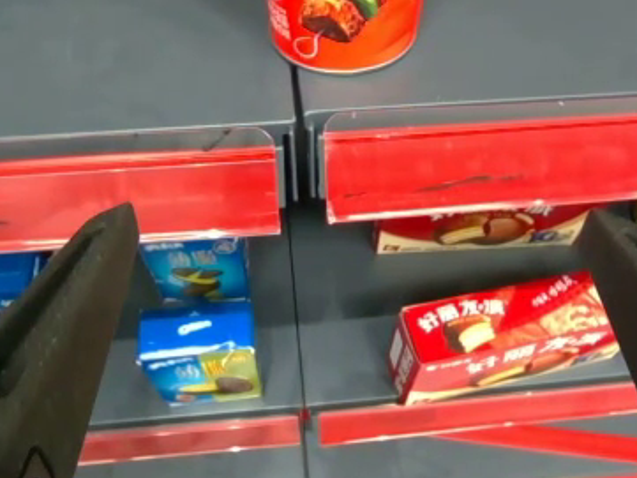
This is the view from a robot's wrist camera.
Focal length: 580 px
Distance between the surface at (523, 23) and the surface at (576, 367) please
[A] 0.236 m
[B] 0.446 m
[B]

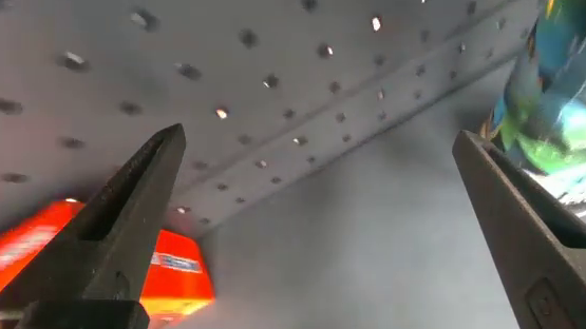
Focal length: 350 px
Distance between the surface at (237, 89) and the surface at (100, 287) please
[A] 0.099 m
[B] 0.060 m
[A]

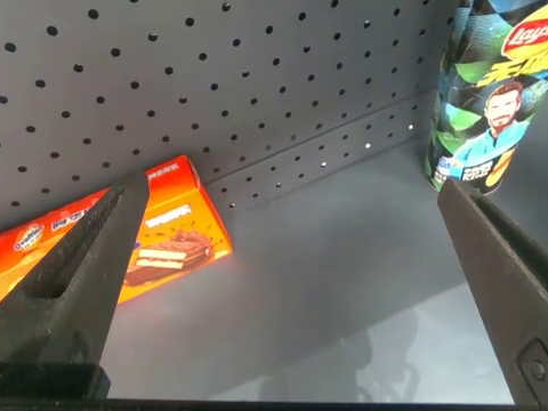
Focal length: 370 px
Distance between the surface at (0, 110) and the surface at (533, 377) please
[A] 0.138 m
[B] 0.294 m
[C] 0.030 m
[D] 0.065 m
[B]

